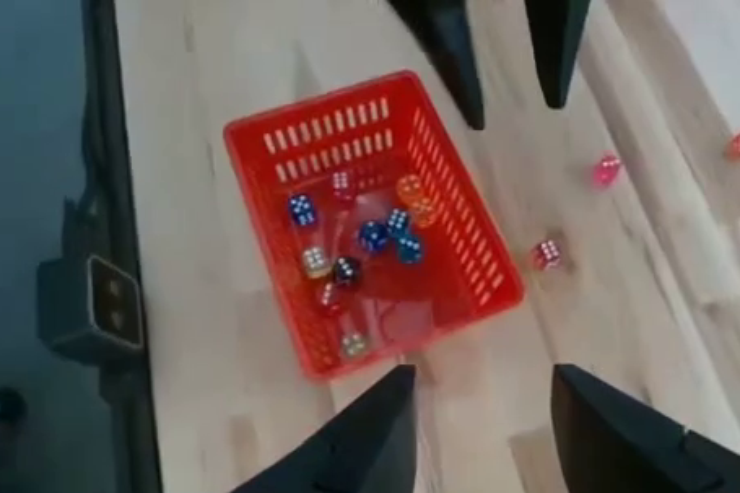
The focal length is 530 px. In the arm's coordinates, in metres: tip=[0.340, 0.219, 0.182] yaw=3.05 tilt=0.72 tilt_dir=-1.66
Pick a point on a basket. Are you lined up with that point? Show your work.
Basket: at (368, 129)
Spot straight below the gripper: (462, 451)
Gap right in the picture: about -0.056 m
Gap up in the picture: about 0.189 m
Picture right, in the arm's axes = (cos(yaw), sin(yaw)) = (cos(3.05), sin(3.05)) = (-0.996, 0.091)
Picture up, in the arm's axes = (-sin(yaw), cos(yaw)) = (-0.091, -0.996)
Move = gap right * picture right + gap up * picture up = -0.056 * (-0.996, 0.091) + 0.189 * (-0.091, -0.996) = (0.039, -0.193) m
Target = tip + move = (0.340, 0.219) + (0.039, -0.193) = (0.379, 0.026) m
Distance to move = sqrt(0.039^2 + (-0.193)^2) = 0.197 m
Lined up (within 0.02 m)? 0.197 >= 0.02, so no
